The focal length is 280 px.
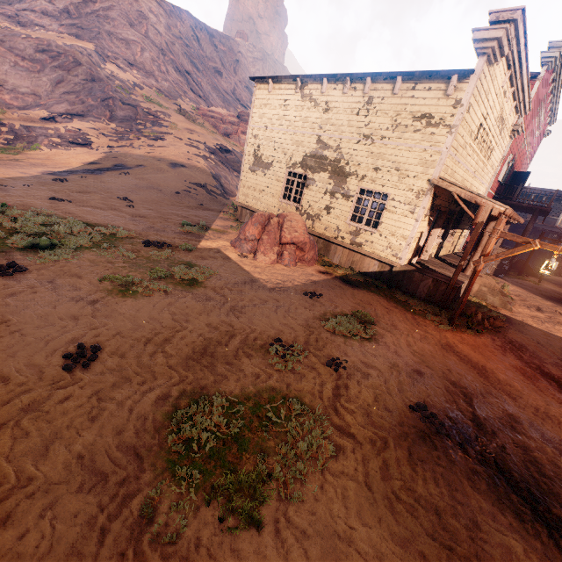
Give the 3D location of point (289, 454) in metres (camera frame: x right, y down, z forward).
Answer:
(0.10, 2.16, 3.50)

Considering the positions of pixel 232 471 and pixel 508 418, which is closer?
pixel 232 471

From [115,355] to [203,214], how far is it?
12.5 meters

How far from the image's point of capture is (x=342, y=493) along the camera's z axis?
325cm

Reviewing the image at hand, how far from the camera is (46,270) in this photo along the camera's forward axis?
21.0 ft

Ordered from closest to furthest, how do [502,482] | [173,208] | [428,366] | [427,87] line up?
1. [502,482]
2. [428,366]
3. [427,87]
4. [173,208]

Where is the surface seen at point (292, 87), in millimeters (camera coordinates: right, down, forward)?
(540, -8823, 12805)

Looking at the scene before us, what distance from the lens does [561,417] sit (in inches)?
221

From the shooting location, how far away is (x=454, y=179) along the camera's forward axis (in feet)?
36.3

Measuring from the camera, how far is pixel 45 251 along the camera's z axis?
7023 mm

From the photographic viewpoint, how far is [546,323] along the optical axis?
37.0 ft

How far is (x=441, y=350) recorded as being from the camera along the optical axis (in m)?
7.14

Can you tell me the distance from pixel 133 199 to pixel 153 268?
937 cm

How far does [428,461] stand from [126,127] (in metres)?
32.5

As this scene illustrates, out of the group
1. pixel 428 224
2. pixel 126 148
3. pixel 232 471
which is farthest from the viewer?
pixel 126 148

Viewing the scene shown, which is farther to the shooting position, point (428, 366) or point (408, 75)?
point (408, 75)

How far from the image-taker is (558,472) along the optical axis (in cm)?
427

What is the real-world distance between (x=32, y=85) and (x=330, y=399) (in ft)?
131

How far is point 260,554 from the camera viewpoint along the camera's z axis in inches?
101

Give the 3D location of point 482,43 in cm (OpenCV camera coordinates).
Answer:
(578, -682, 806)

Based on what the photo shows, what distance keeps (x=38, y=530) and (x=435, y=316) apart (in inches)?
389

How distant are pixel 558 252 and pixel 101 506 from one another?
30.8 ft

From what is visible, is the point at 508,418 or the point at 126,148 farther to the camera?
the point at 126,148
